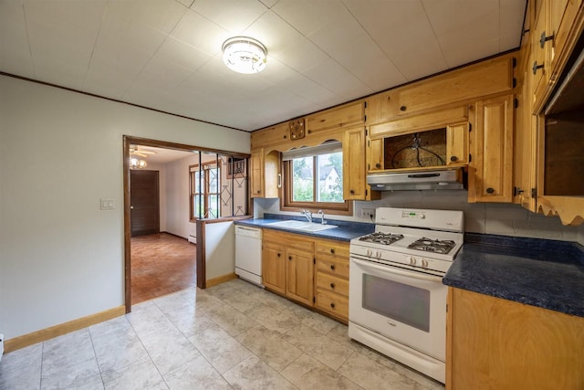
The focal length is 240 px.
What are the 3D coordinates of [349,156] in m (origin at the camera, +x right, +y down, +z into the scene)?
(0.63, -0.42, 2.59)

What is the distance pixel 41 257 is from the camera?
216 centimetres

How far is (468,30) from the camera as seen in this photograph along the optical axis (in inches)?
59.2

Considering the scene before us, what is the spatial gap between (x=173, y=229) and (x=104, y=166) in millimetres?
5101

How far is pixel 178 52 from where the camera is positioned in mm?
1718

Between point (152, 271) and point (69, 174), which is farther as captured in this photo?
point (152, 271)

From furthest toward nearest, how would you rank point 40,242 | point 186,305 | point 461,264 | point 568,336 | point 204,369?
point 186,305 > point 40,242 > point 204,369 > point 461,264 > point 568,336

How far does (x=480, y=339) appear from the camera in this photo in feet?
3.95

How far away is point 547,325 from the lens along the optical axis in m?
1.04

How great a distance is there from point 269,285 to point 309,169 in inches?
66.9

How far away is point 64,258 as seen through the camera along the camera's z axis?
227 centimetres

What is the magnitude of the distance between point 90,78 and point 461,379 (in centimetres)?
344

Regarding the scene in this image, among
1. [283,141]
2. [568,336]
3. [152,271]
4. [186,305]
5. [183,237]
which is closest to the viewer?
[568,336]

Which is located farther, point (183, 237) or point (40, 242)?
point (183, 237)

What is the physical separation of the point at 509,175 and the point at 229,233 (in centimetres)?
323

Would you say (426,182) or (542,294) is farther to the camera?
(426,182)

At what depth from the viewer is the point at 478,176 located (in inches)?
72.1

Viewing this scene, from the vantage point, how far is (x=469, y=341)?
1.23 m

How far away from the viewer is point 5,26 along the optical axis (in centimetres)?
144

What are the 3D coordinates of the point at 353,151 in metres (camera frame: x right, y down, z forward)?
(0.67, -0.47, 2.56)

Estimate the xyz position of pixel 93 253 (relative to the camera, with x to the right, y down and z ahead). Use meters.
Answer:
(-2.04, 0.60, 2.43)

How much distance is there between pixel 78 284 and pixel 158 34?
2431 mm

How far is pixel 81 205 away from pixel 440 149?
3551 millimetres
